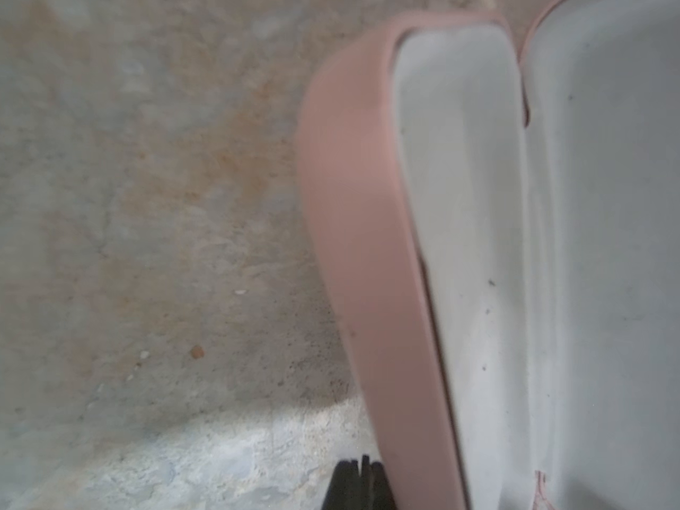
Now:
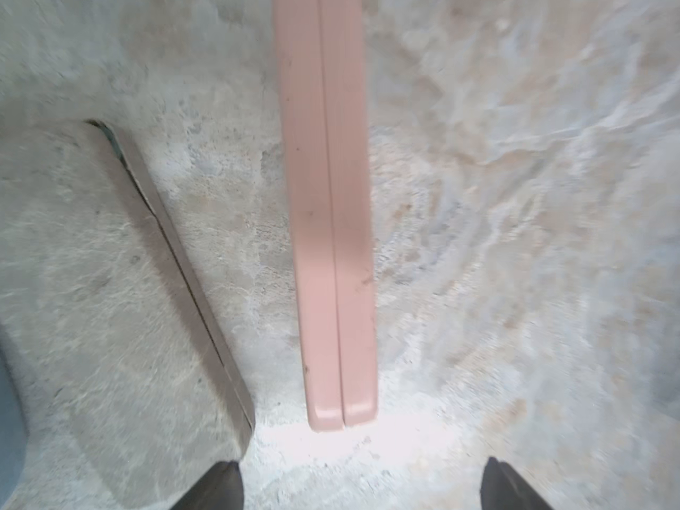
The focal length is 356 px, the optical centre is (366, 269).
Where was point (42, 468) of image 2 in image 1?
out of view
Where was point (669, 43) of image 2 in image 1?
out of view
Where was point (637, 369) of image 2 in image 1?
out of view
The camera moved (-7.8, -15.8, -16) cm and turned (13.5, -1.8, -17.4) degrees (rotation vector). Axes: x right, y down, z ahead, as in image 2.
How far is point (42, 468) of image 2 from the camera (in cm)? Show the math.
Same point in image 1: out of view, so can't triangulate
Depth ≈ 19.0 cm
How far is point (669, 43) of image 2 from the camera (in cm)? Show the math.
Same point in image 1: out of view, so can't triangulate
Depth ≈ 20.5 cm
